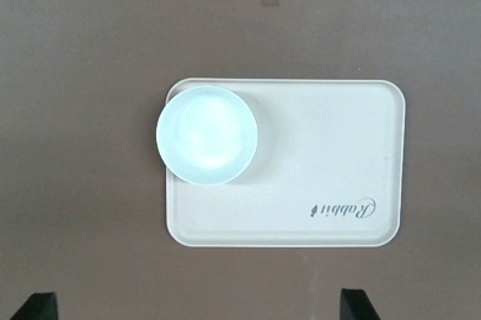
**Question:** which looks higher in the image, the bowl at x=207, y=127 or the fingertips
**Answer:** the bowl at x=207, y=127

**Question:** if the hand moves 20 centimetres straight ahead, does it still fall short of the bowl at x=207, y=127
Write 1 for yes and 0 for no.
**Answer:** 1

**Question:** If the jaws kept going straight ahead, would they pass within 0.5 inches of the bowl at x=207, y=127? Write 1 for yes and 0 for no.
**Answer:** 0

